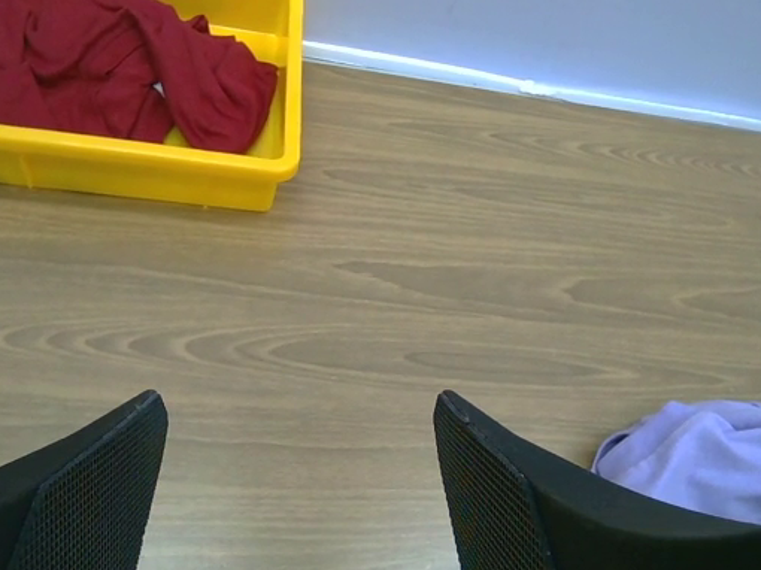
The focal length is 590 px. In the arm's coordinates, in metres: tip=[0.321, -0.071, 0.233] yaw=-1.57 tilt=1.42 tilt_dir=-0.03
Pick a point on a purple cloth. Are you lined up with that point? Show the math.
Purple cloth: pixel (716, 458)
Where the gripper would land, going straight down: (241, 559)
Error right in the picture ≈ 0.277 m
Error up in the picture ≈ 0.055 m
Picture right, in the arm's axes = (cos(yaw), sin(yaw)) = (cos(-1.57), sin(-1.57)) = (0.001, -1.000)
Picture up, in the arm's axes = (-sin(yaw), cos(yaw)) = (1.000, 0.001)
Move = error right × picture right + error up × picture up = 0.277 × (0.001, -1.000) + 0.055 × (1.000, 0.001) = (0.055, -0.277) m
New position = tip + move = (0.321, -0.071) + (0.055, -0.277) = (0.376, -0.348) m
Length of the move = √(0.055² + (-0.277)²) = 0.282 m
Lined up (within 0.02 m)? 0.282 ≥ 0.02, so no
